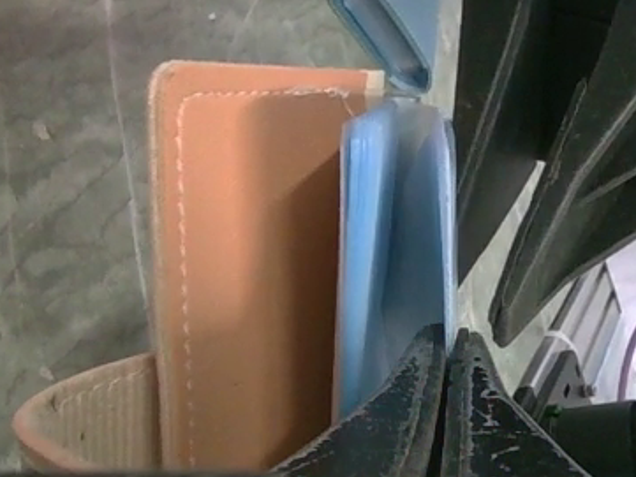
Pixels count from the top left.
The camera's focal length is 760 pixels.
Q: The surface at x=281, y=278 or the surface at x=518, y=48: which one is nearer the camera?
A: The surface at x=281, y=278.
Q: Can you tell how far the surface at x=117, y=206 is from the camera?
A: 25.2cm.
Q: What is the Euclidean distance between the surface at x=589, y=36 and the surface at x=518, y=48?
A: 2.7cm.
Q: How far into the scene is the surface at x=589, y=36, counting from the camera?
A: 19.2cm.
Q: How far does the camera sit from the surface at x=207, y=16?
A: 30.8cm.
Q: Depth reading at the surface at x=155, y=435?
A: 14.3cm.
